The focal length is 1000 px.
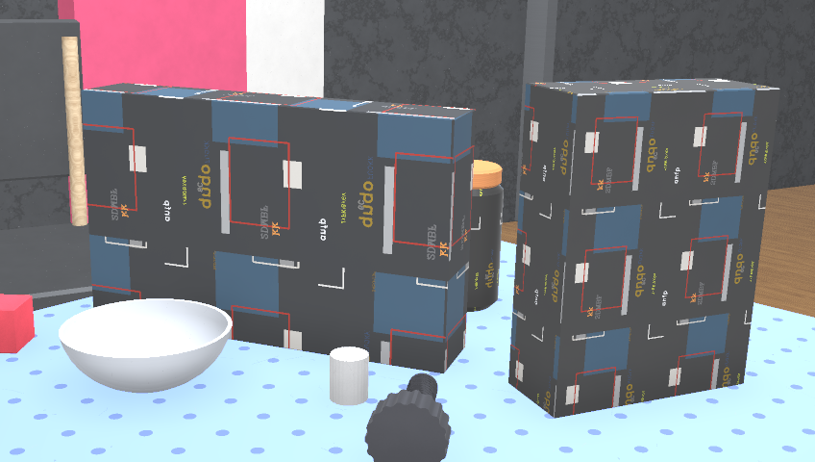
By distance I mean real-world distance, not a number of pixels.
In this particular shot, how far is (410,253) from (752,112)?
0.25m

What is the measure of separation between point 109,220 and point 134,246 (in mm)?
29

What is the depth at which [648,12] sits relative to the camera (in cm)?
402.4

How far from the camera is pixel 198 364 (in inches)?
26.08

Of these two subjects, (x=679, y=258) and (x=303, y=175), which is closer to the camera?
(x=679, y=258)

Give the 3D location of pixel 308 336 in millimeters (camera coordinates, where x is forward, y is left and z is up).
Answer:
(751, 74, -79)

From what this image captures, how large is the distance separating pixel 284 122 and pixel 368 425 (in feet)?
0.82

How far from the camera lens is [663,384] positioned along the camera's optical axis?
688 millimetres

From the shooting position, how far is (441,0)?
139.15 inches

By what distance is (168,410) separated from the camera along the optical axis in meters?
0.65

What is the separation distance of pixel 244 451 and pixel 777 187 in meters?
4.48

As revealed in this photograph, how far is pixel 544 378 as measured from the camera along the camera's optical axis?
66.3 cm

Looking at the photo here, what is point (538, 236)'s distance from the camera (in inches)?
25.77

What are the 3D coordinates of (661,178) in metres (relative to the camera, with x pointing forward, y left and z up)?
(0.642, -0.164, 0.034)

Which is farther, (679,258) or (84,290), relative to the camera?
(84,290)

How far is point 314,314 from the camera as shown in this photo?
29.34 inches

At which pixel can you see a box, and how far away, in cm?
(286, 215), 73.3 cm

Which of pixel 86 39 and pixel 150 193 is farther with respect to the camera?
pixel 86 39
